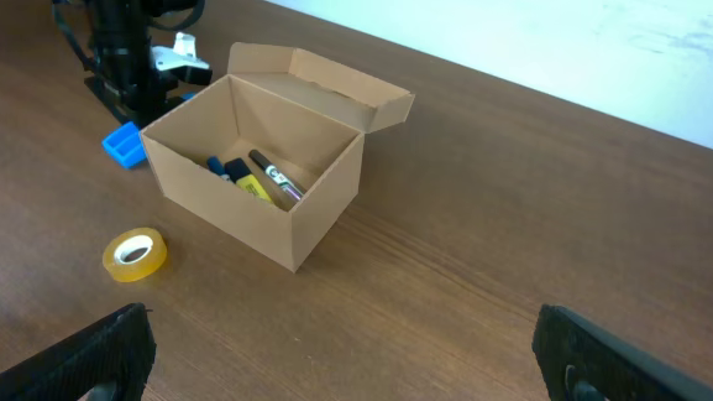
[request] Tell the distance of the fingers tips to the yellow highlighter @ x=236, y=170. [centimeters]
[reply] About 42.6 cm from the yellow highlighter @ x=236, y=170.
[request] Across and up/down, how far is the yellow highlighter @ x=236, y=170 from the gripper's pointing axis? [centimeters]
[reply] You'd move 14.0 cm to the left and 12.7 cm down.
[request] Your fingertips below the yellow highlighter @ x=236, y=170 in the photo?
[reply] Yes.
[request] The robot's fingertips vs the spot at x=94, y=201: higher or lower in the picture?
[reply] The robot's fingertips are lower in the picture.
